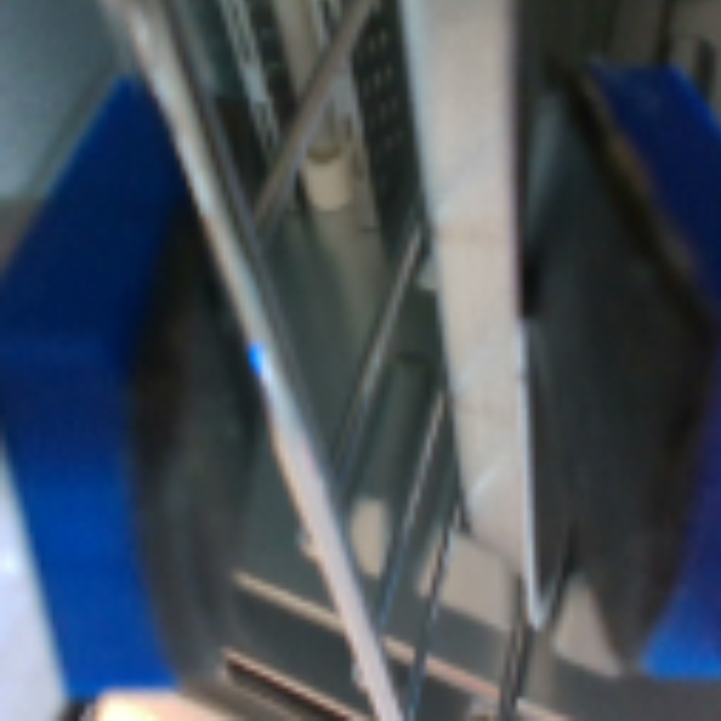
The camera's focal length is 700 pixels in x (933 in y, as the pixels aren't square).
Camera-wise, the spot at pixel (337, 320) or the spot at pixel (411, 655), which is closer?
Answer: spot at pixel (411, 655)
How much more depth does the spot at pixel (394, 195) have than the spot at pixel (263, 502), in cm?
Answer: 2.9
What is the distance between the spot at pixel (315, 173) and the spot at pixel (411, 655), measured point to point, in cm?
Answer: 9.1
